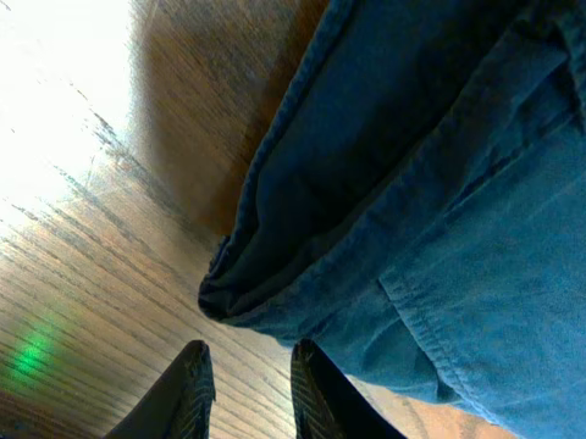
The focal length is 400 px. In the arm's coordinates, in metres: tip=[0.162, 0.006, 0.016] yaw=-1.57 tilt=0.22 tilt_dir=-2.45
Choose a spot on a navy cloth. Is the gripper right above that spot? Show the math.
Navy cloth: pixel (429, 249)
Spot straight below the gripper: (243, 332)
Offset right in the picture: about 0.052 m
Offset up in the picture: about 0.014 m
Picture right, in the arm's axes = (cos(yaw), sin(yaw)) = (cos(-1.57), sin(-1.57)) = (0.001, -1.000)
Picture up, in the arm's axes = (-sin(yaw), cos(yaw)) = (1.000, 0.001)
Move = offset right * picture right + offset up * picture up = 0.052 * (0.001, -1.000) + 0.014 * (1.000, 0.001) = (0.014, -0.052) m
New position = tip + move = (0.162, 0.006) + (0.014, -0.052) = (0.176, -0.046) m
Length of the move = sqrt(0.014^2 + (-0.052)^2) = 0.054 m
Lined up (within 0.02 m)? 0.054 >= 0.02, so no
